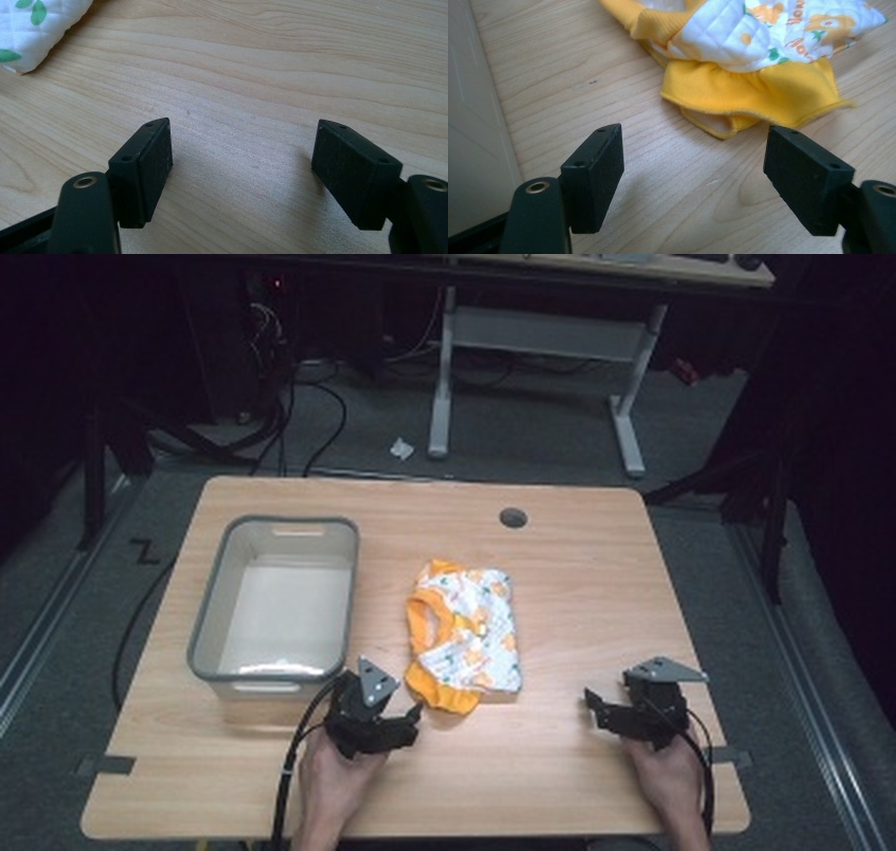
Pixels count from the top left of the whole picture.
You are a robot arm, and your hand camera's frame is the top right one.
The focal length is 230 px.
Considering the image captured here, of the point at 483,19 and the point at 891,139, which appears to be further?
the point at 483,19

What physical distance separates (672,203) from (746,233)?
36 millimetres

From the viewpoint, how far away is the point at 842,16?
136 mm

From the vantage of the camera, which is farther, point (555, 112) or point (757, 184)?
point (555, 112)

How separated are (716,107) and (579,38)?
118mm

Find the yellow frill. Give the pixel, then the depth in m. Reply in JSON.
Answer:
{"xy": [759, 90], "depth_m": 0.124}

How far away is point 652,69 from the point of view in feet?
0.501

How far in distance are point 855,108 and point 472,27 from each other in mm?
259

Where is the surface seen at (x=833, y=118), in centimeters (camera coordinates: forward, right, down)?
(13.5, 9.6, -0.4)

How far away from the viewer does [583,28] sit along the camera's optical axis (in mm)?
174

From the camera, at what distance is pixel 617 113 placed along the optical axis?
13.5cm

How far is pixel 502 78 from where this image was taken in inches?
5.84

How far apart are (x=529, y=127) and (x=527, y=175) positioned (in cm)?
2.9

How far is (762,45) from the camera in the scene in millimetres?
118

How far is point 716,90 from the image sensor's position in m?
0.126

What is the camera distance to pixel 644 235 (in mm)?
103

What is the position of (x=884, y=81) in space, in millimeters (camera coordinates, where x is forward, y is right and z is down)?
(150, 141, -29)

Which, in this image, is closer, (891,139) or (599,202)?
(599,202)
